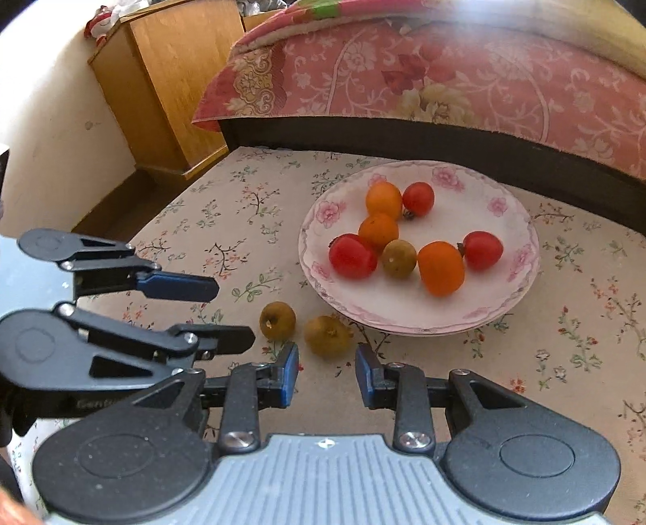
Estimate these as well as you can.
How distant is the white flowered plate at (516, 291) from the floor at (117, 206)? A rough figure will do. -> ~50 in
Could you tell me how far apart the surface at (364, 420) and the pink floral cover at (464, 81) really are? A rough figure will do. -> ~12 in
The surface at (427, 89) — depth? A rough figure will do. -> ~10 in
